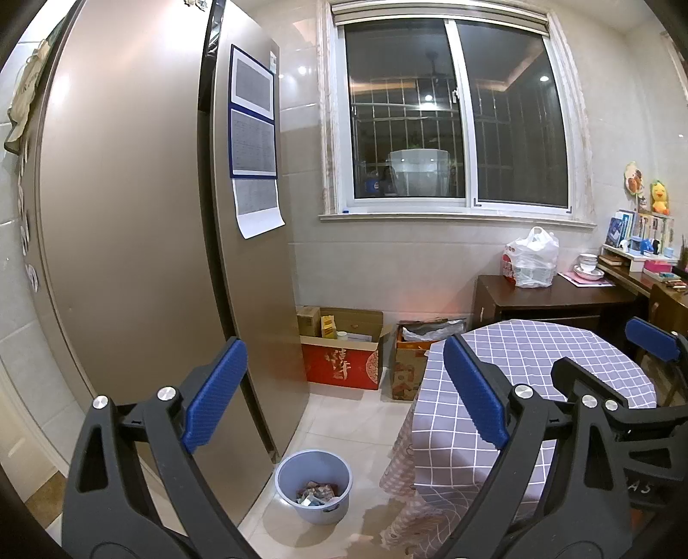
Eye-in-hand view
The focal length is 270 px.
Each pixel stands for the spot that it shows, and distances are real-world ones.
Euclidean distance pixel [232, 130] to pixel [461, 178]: 119.5 cm.
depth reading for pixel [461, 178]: 132.9 cm.
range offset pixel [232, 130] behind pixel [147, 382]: 24.7 cm.
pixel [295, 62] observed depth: 118.9 cm.
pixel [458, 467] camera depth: 27.6 cm.
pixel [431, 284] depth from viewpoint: 136.8 cm.
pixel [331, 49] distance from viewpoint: 114.9 cm.
